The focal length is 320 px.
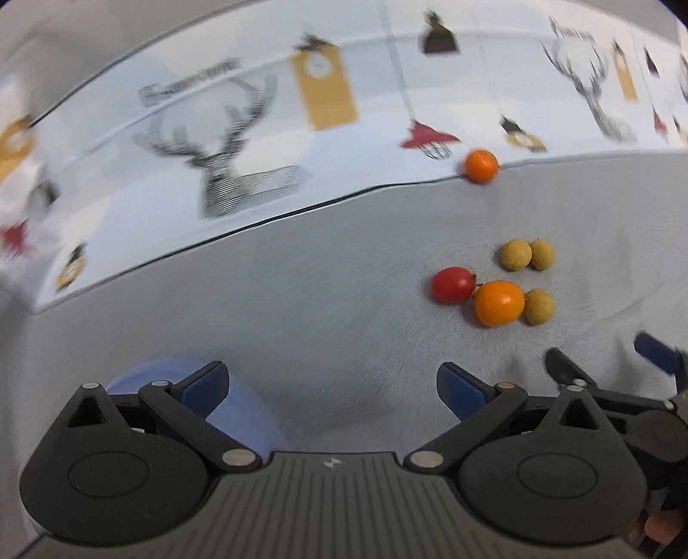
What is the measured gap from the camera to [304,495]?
49mm

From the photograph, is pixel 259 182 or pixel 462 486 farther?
pixel 259 182

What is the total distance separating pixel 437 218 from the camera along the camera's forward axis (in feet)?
0.923

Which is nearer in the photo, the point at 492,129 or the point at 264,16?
the point at 264,16

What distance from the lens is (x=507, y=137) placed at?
1.104 feet

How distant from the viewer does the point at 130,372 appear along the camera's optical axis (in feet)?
0.683

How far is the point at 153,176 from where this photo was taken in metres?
0.355

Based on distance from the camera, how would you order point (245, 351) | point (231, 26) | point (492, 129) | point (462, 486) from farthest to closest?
point (492, 129) > point (231, 26) > point (245, 351) > point (462, 486)

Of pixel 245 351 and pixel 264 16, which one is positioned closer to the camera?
pixel 245 351

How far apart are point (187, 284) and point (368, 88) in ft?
1.027

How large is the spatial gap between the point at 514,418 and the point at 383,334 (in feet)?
0.507

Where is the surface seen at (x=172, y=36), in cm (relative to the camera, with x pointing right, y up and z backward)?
(-19.3, 29.6, -25.2)

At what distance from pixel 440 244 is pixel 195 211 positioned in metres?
0.258

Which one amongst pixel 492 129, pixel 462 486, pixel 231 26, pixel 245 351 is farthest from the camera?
pixel 492 129

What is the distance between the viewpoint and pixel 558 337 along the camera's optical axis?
0.208m

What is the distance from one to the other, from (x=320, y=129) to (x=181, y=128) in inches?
7.04

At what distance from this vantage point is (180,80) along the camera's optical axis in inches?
11.61

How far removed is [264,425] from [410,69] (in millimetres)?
419

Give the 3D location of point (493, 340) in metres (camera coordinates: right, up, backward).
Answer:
(0.118, -0.040, -0.217)

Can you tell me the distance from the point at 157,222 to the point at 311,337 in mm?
239

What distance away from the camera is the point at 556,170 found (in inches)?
11.87

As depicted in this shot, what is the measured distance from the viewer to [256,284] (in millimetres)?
267

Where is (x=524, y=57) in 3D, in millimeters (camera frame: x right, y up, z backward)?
(282, 343, -321)
